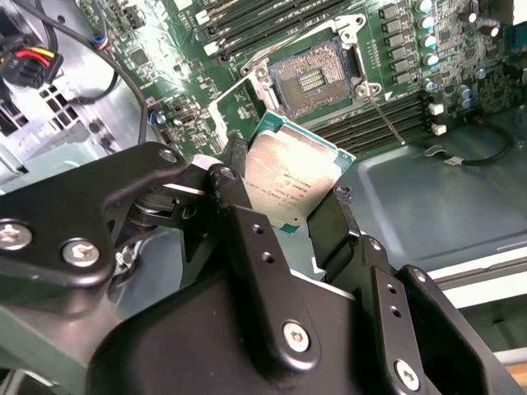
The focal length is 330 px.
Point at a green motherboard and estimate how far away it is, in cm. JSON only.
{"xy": [212, 63], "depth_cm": 26.4}
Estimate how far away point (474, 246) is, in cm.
20.1
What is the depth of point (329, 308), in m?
0.085
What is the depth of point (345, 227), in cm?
13.1
